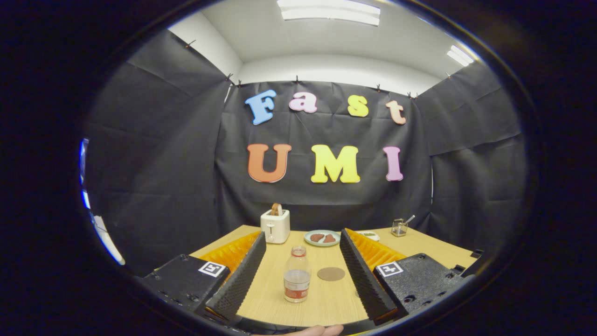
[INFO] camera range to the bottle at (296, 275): 24.5 cm
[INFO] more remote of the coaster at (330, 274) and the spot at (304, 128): The spot at (304, 128)
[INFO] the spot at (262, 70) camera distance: 128.0 cm
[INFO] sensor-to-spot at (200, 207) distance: 83.3 cm
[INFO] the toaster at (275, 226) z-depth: 66.8 cm
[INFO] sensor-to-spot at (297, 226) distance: 93.7 cm
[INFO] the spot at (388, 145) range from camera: 105.6 cm
